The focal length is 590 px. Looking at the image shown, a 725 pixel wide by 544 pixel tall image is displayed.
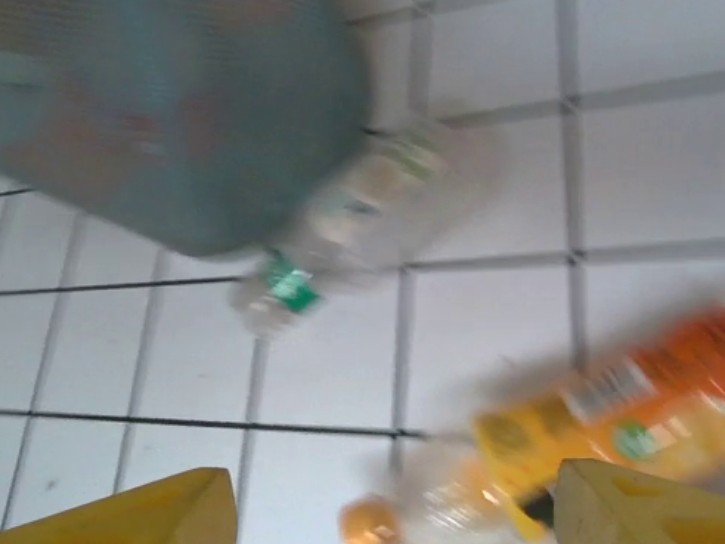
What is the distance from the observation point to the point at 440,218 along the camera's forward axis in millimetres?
334

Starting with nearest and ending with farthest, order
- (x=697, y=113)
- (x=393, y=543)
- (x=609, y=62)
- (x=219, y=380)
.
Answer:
(x=393, y=543) → (x=697, y=113) → (x=609, y=62) → (x=219, y=380)

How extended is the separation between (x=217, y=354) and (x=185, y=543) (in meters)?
0.335

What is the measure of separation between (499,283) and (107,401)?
0.292 meters

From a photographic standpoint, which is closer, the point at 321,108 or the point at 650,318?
the point at 650,318

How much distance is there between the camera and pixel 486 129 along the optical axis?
372 mm

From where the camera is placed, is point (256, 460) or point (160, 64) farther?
point (256, 460)

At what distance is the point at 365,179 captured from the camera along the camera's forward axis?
0.324 m

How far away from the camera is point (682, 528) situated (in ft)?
0.220

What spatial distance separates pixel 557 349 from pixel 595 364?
0.82 inches

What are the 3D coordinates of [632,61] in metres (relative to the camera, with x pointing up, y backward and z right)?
(0.127, -0.347, 0.163)

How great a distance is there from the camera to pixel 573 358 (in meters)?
0.305

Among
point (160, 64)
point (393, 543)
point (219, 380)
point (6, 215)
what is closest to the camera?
point (160, 64)

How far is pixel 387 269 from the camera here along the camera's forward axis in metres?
0.351

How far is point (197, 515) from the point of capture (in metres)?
0.077

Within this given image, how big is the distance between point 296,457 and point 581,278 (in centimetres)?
19.6

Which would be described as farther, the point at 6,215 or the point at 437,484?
the point at 6,215

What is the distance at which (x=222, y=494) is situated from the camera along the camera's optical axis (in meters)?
0.087

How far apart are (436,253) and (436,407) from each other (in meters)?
0.093

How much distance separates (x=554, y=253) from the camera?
32.8 centimetres

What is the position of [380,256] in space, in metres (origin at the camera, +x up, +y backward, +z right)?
(0.009, -0.334, 0.010)

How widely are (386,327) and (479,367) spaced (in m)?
0.062

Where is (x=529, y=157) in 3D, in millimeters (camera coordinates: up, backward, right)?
(70, -353, 102)
